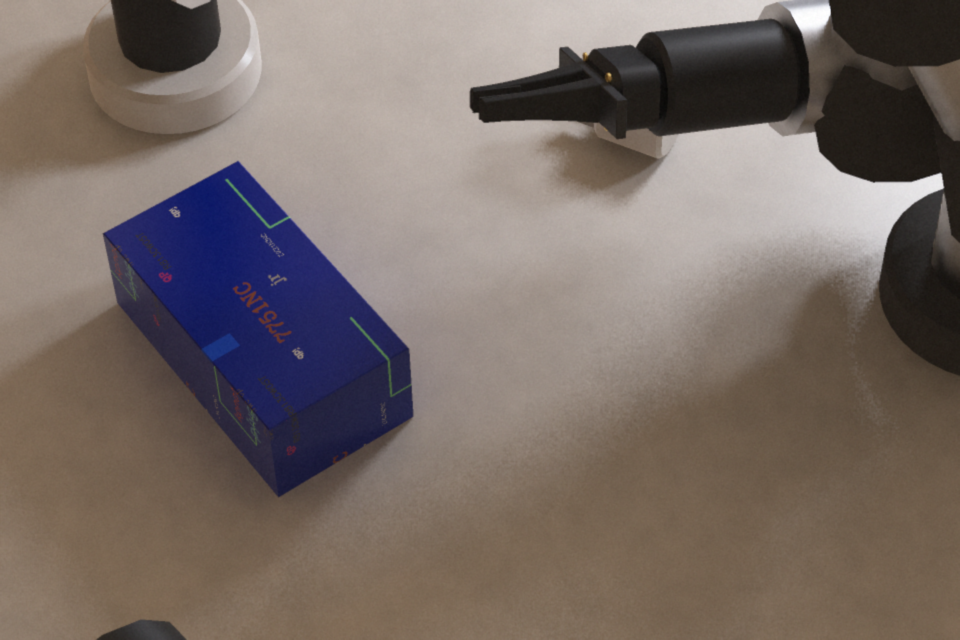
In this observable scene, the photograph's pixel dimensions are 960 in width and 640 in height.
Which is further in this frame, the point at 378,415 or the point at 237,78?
the point at 237,78

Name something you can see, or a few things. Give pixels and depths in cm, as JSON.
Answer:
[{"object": "box", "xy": [260, 327], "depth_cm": 136.4}]

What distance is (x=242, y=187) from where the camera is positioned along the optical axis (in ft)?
4.683

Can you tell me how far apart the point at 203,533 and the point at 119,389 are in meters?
0.114

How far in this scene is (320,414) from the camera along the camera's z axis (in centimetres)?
134.2

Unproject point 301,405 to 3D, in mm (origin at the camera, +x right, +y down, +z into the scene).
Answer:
(-96, 46, 1330)

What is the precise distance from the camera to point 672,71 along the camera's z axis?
1.322 m

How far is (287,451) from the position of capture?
53.00 inches

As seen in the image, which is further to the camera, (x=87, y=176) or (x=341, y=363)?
(x=87, y=176)

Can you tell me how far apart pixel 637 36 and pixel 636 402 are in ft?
0.957

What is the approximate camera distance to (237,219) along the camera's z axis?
4.634ft

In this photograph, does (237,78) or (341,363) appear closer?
(341,363)

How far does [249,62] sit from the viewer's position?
1.537 meters

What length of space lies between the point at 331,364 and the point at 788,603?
0.279 m

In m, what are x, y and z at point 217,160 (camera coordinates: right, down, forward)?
(-0.163, -0.099, 1.528)

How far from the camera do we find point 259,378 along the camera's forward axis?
1342mm

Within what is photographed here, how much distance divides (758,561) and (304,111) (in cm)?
42.6

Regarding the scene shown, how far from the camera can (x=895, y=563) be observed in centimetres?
134.0
